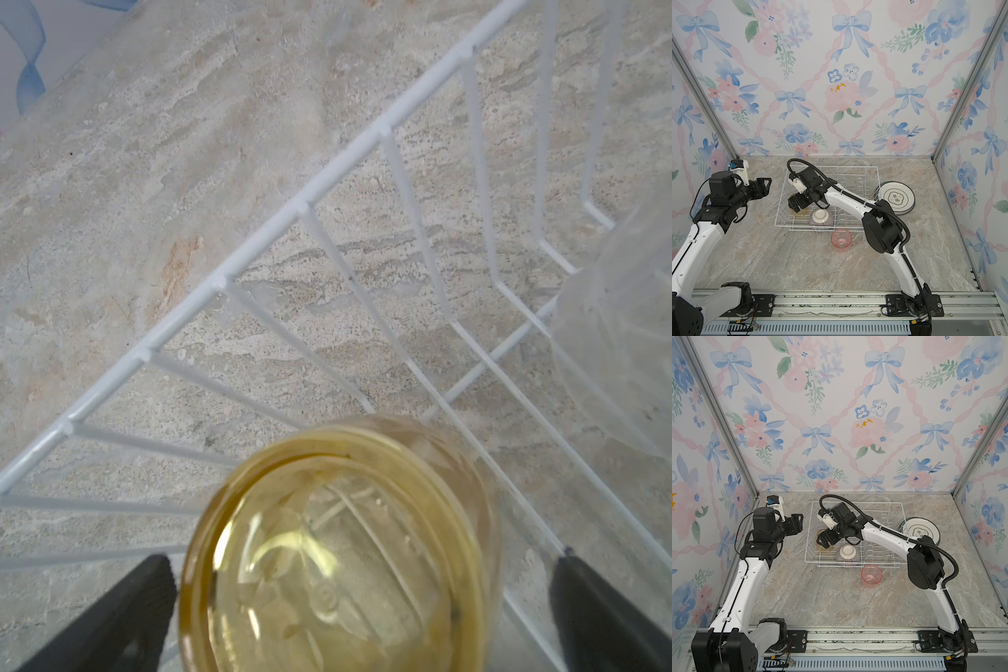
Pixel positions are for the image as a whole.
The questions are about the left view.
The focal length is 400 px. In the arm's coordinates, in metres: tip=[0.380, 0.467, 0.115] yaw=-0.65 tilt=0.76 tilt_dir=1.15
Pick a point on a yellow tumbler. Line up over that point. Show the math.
Yellow tumbler: at (335, 587)
Spot straight below the gripper: (357, 579)
Offset right in the image ≈ -0.001 m
Offset up in the image ≈ 0.003 m
Image right, in the arm's axes = (cos(yaw), sin(yaw)) = (cos(-0.65), sin(-0.65)) = (0.796, -0.605)
Image up, in the arm's axes = (-sin(yaw), cos(yaw)) = (0.605, 0.796)
Move = offset right × image right + offset up × image up = -0.001 × (0.796, -0.605) + 0.003 × (0.605, 0.796) = (0.001, 0.003) m
Goal = tip + move = (0.380, 0.467) + (0.001, 0.003) = (0.381, 0.470) m
Distance to move = √(0.001² + 0.003²) = 0.003 m
Already lined up (within 0.02 m)? 0.003 < 0.02, so yes
